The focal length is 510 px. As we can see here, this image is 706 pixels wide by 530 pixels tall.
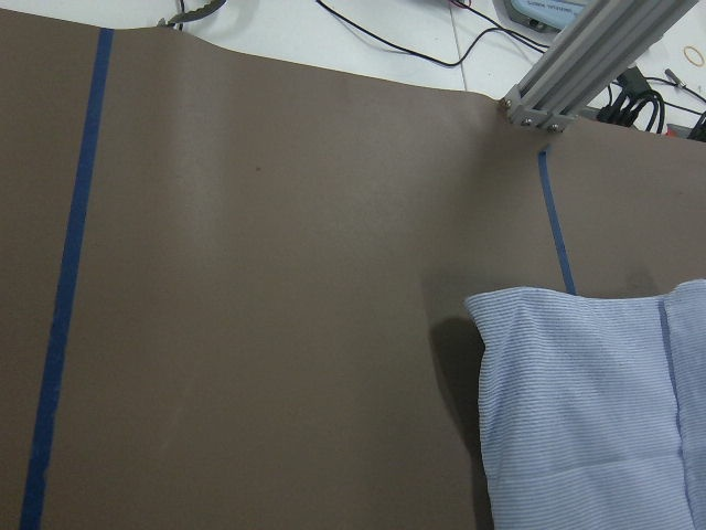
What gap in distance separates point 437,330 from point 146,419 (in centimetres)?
21.2

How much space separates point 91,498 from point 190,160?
0.761 feet

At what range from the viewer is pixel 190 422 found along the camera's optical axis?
314 mm

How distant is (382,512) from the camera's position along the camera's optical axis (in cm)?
32.8

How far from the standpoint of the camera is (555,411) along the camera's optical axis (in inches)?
14.59

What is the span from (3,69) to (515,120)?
0.432 metres

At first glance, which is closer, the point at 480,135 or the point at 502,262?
the point at 502,262

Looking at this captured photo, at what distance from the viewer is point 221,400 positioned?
1.063 ft

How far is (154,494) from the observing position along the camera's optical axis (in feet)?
0.961

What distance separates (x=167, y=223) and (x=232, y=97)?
127mm

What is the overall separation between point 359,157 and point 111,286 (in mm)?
219

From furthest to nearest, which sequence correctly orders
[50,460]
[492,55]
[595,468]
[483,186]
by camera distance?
[492,55], [483,186], [595,468], [50,460]

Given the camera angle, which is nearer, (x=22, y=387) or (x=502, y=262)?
(x=22, y=387)

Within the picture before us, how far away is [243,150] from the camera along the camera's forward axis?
0.401 meters

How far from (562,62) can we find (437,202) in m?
0.161

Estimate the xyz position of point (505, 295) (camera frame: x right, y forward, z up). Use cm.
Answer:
(11.0, 37.0, -2.0)

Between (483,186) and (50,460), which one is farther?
(483,186)

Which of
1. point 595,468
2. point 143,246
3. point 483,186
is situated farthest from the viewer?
point 483,186

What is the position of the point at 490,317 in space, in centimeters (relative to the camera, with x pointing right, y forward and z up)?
(9.7, 36.5, -3.5)

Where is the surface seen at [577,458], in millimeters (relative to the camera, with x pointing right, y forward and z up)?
(162, 371, -138)

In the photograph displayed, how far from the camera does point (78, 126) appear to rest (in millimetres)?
366

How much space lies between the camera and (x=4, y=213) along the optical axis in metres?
0.327

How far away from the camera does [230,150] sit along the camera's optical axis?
397 mm
